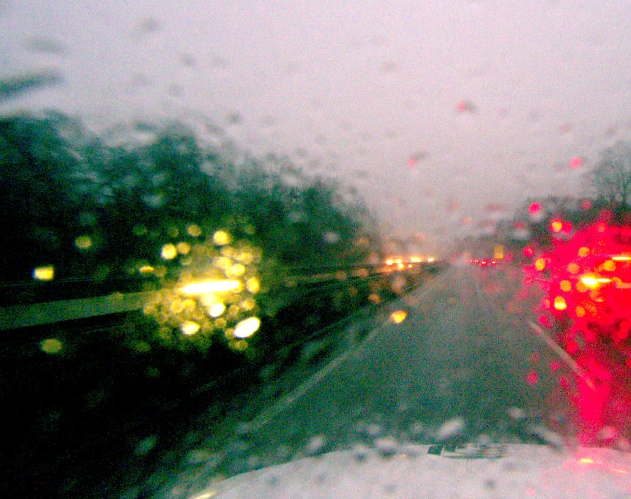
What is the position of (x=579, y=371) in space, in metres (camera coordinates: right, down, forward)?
(3.45, 1.63, 5.97)

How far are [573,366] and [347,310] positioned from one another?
25.9ft

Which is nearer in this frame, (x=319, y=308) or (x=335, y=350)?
(x=335, y=350)

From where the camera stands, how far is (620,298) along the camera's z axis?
7.77 meters

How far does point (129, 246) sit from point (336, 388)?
47.8 m

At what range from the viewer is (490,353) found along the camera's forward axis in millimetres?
7657

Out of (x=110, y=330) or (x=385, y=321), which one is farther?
(x=385, y=321)

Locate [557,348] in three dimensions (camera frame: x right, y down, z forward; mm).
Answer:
(3894, 1617, 7431)

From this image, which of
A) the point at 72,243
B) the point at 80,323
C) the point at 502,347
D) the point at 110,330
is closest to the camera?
the point at 110,330

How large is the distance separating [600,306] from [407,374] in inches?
163

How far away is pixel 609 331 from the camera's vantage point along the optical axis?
7.80 m

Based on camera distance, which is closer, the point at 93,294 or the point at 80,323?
the point at 93,294

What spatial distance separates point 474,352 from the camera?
7.70 metres

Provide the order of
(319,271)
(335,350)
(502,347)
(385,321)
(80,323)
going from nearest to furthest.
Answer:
(80,323) → (502,347) → (335,350) → (385,321) → (319,271)

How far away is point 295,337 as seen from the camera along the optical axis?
938cm

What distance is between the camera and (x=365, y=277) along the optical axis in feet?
68.1

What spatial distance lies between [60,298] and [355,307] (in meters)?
9.03

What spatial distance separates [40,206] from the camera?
147ft

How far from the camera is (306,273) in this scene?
42.1 ft

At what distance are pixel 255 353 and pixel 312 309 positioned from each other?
5848 mm

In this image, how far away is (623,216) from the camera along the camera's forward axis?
310 inches

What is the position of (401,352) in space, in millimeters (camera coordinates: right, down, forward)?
(1376, 1654, 7998)

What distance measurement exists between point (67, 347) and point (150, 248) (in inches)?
1880
